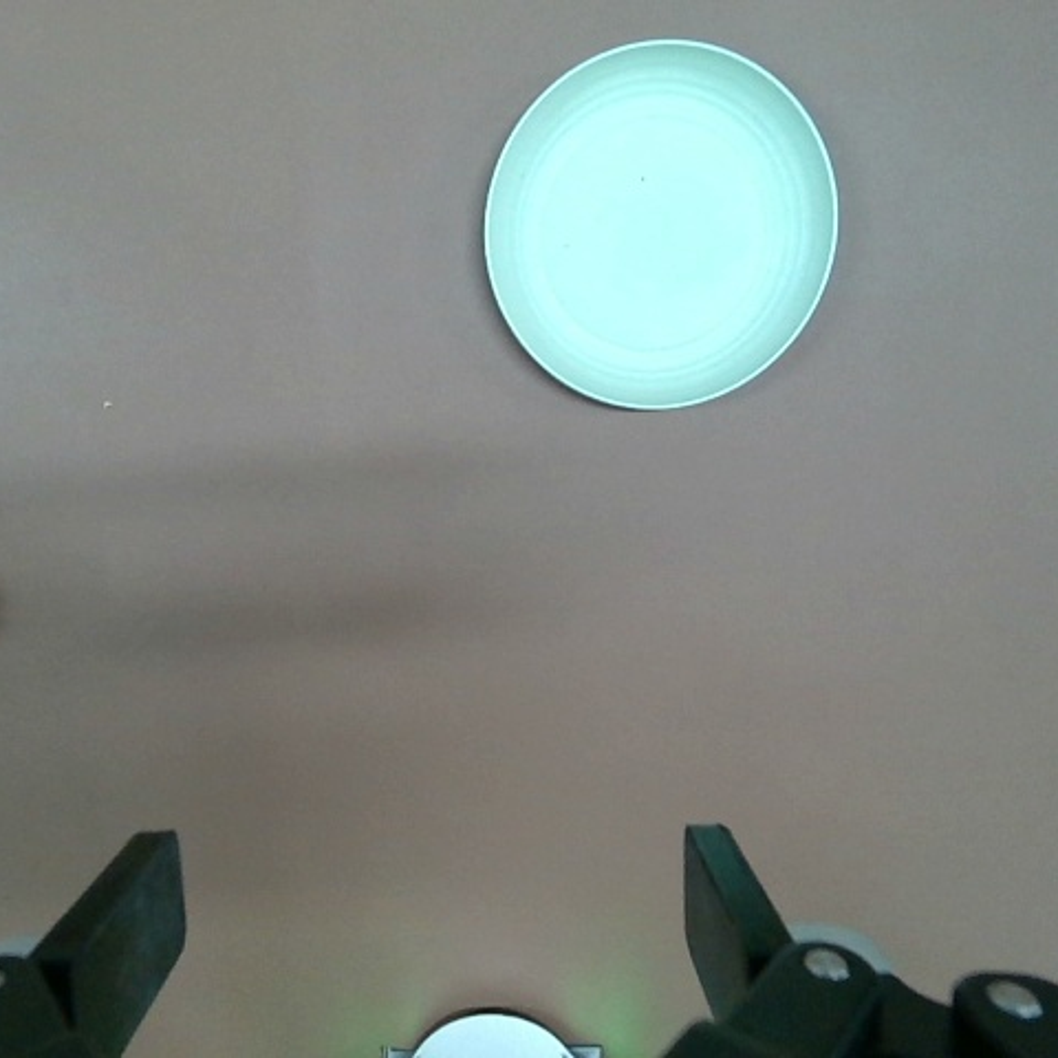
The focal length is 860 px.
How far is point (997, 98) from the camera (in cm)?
53.9
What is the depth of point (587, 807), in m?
0.662
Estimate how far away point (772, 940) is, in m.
0.114
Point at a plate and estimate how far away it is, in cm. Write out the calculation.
Location: (664, 199)
Edges: (486, 224), (836, 224)
Size in pixels = 836 - 486 = 350 px
Actual size ≈ 22.4 cm
Depth = focal length × actual size / size in pixels = 860 × 22.4 / 350 = 55.0 cm
